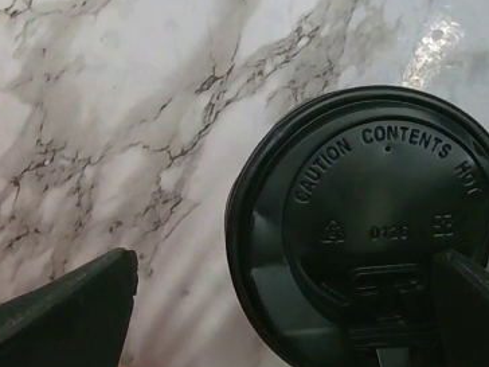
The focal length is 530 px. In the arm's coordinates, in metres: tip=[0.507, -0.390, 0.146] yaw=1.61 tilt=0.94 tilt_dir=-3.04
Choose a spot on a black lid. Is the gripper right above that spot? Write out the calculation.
Black lid: pixel (374, 180)
Where the gripper would land: (282, 260)
Error right in the picture ≈ 0.025 m
Error up in the picture ≈ 0.022 m
Picture right, in the arm's axes = (cos(yaw), sin(yaw)) = (cos(1.61), sin(1.61)) = (-0.039, 0.999)
Picture up, in the arm's axes = (-sin(yaw), cos(yaw)) = (-0.999, -0.039)
Move = error right * picture right + error up * picture up = 0.025 * (-0.039, 0.999) + 0.022 * (-0.999, -0.039) = (-0.023, 0.024) m
Target = tip + move = (0.507, -0.390) + (-0.023, 0.024) = (0.484, -0.366) m
Length of the move = sqrt((-0.023)^2 + 0.024^2) = 0.033 m
Lined up (within 0.02 m)? 0.033 >= 0.02, so no
